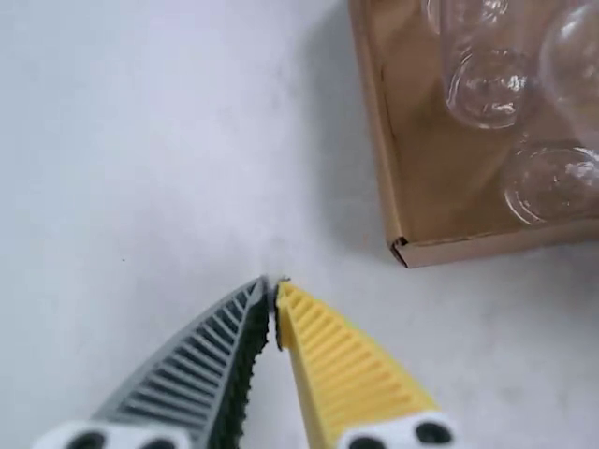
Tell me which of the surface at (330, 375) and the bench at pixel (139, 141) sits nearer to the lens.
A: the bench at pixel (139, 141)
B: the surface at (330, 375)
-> B
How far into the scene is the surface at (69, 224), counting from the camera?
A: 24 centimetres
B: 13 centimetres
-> A
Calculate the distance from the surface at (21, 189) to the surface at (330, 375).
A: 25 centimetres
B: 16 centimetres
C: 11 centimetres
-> A
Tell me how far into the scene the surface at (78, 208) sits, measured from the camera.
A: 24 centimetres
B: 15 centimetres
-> A
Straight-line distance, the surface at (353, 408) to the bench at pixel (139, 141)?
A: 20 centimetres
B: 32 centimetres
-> A
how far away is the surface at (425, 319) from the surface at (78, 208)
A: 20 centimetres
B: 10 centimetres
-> A
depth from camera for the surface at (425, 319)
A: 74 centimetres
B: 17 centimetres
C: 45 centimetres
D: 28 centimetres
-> B
